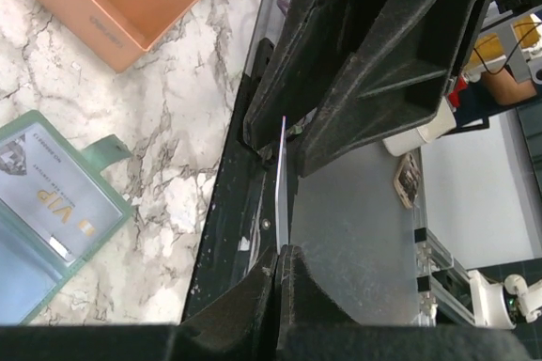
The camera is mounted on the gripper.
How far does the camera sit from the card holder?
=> Roughly 10.5 in from the viewpoint.
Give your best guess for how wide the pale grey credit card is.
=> Roughly 2.2 in.
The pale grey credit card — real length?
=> Looks like 3.5 in.
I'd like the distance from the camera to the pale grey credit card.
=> 11.0 in or so.
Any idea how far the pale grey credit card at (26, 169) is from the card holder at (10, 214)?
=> About 1.3 in apart.
